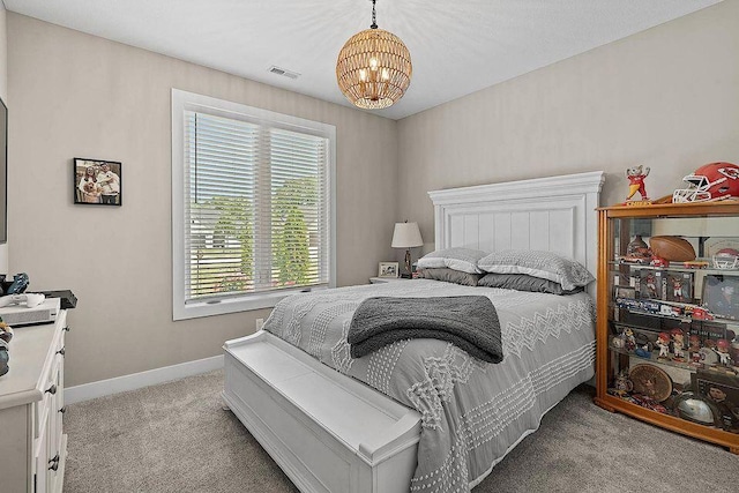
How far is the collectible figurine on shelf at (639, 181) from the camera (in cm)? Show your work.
Edge pixels: (642, 165), (641, 200)
True span ≈ 23.6 cm
Span in pixels = √((642 - 641)² + (200 - 165)²) = 35 px
Focal length ≈ 370 px
Distance = focal length × true span / span in pixels = 370 × 23.6 / 35 = 249.5 cm
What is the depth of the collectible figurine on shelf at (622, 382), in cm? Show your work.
Edge pixels: (622, 370), (622, 397)
True span ≈ 17.9 cm
Span in pixels = 397 - 370 = 27 px
Distance = focal length × true span / span in pixels = 370 × 17.9 / 27 = 245.3 cm
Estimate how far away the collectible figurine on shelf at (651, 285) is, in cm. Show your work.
Edge pixels: (649, 272), (652, 298)
True span ≈ 16.8 cm
Span in pixels = √((652 - 649)² + (298 - 272)²) = 26 px
Distance = focal length × true span / span in pixels = 370 × 16.8 / 26 = 239.1 cm
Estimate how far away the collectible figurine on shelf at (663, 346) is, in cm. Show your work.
Edge pixels: (663, 332), (662, 358)
True span ≈ 16.3 cm
Span in pixels = √((663 - 662)² + (358 - 332)²) = 26 px
Distance = focal length × true span / span in pixels = 370 × 16.3 / 26 = 232.0 cm
